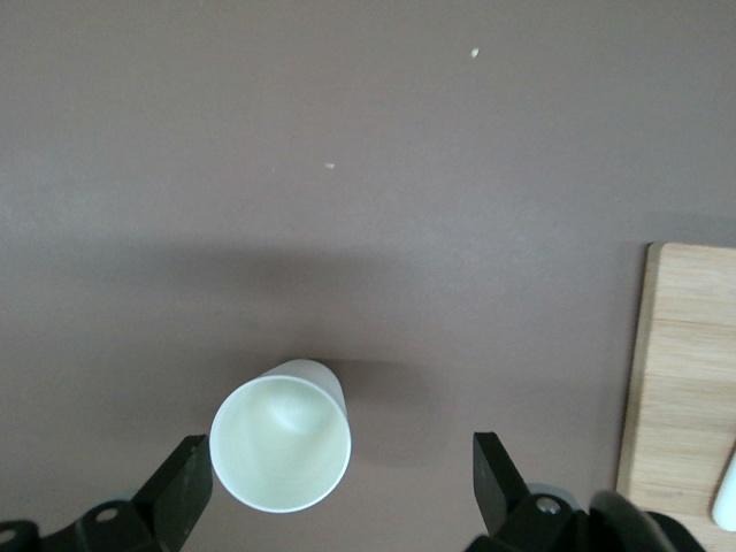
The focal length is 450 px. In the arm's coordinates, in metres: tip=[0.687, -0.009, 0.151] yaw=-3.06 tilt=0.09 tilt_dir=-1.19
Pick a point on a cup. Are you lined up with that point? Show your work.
Cup: pixel (283, 450)
Going straight down, the gripper lands at: (359, 354)
Error right in the picture ≈ -0.050 m
Error up in the picture ≈ -0.058 m
Picture right, in the arm's axes = (cos(yaw), sin(yaw)) = (cos(-3.06), sin(-3.06)) = (-0.997, -0.082)
Picture up, in the arm's axes = (-sin(yaw), cos(yaw)) = (0.082, -0.997)
Move = error right * picture right + error up * picture up = -0.050 * (-0.997, -0.082) + (-0.058) * (0.082, -0.997) = (0.045, 0.062) m
New position = tip + move = (0.687, -0.009) + (0.045, 0.062) = (0.732, 0.053) m
Length of the move = sqrt(0.045^2 + 0.062^2) = 0.077 m
Lined up (within 0.02 m)? 0.077 >= 0.02, so no
